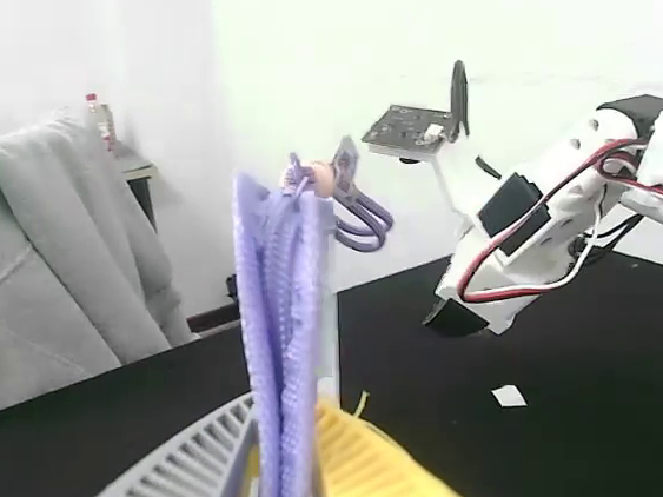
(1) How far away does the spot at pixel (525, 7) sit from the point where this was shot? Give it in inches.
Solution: 32.6 inches
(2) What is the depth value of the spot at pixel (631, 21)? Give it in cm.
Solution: 71.3 centimeters
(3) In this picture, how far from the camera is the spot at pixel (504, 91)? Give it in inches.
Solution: 35.5 inches
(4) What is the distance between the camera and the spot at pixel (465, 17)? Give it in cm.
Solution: 92.0 centimeters
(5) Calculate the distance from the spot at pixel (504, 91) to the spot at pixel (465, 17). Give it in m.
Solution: 0.145 meters
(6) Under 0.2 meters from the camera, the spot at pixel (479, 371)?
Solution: No
